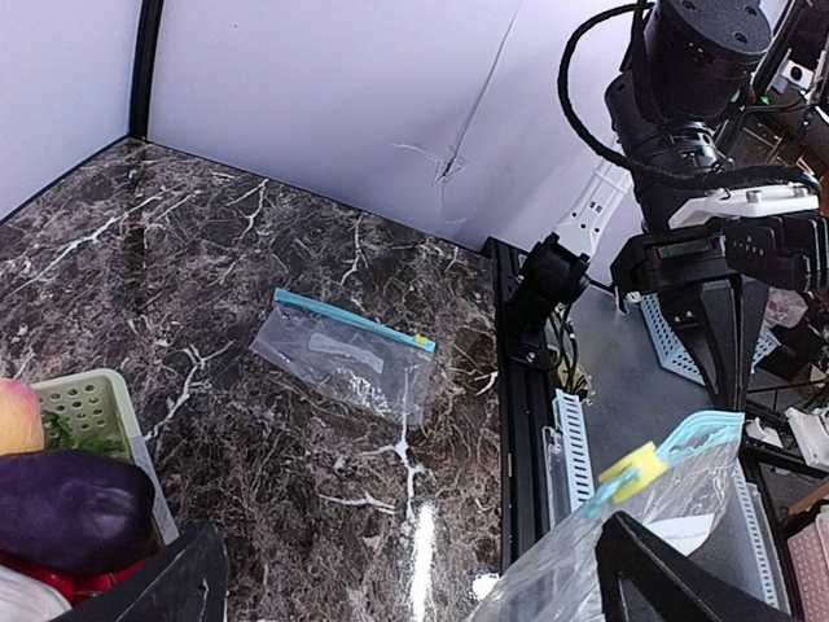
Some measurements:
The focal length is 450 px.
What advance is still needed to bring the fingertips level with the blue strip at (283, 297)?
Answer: Approximately 405 mm
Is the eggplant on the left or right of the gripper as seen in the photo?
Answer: Left
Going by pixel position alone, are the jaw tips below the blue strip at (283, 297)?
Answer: Yes
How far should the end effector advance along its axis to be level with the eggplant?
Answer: Approximately 51 mm
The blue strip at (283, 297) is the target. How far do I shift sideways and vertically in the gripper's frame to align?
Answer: 145 mm to the left; 101 mm down
